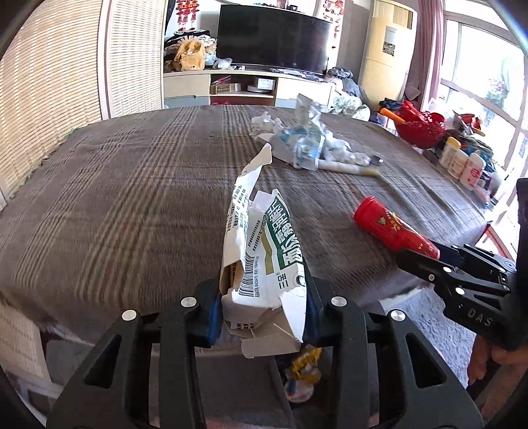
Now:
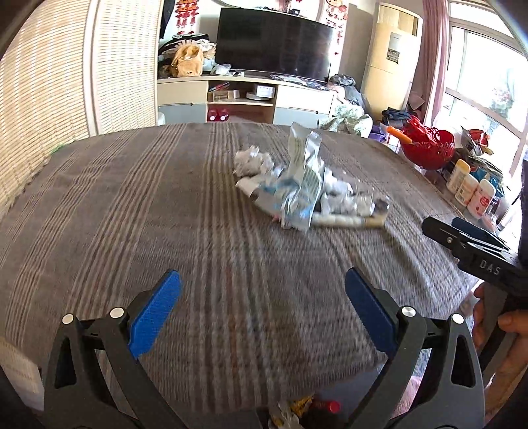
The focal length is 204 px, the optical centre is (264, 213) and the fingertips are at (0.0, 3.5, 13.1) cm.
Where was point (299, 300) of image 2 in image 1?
[315, 213]
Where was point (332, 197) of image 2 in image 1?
[334, 151]
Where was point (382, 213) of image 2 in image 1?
[377, 167]
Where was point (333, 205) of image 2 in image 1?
[334, 156]
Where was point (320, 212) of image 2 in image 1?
[324, 159]
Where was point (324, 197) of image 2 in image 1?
[327, 150]
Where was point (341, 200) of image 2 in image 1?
[340, 152]
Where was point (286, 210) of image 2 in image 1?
[297, 153]
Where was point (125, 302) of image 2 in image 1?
[162, 217]
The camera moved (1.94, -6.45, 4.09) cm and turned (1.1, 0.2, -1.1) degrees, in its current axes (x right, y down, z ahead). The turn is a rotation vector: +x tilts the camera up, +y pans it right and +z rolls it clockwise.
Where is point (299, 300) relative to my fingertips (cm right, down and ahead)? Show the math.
Same point in image 1: (315, 213)
Lens distortion: too large to triangulate
Estimated depth ≈ 14.8 cm
Right of the camera ≈ 2.8 cm
Down from the camera ≈ 6.9 cm
Offset = (right, down, depth) - fingertips = (2.8, 6.9, 14.8) - (0.0, 3.5, 13.1) = (2.8, 3.4, 1.7) cm
If I closed now, would that point be between the fingertips? no
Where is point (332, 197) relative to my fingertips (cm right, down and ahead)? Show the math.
Same point in image 1: (334, 151)
Lens distortion: too large to triangulate
Estimated depth ≈ 22.7 cm
Right of the camera ≈ 7.9 cm
Down from the camera ≈ -1.8 cm
Offset = (right, down, depth) - fingertips = (7.9, -1.8, 22.7) - (0.0, 3.5, 13.1) = (7.9, -5.3, 9.6) cm
If I closed now, would that point be between the fingertips? no
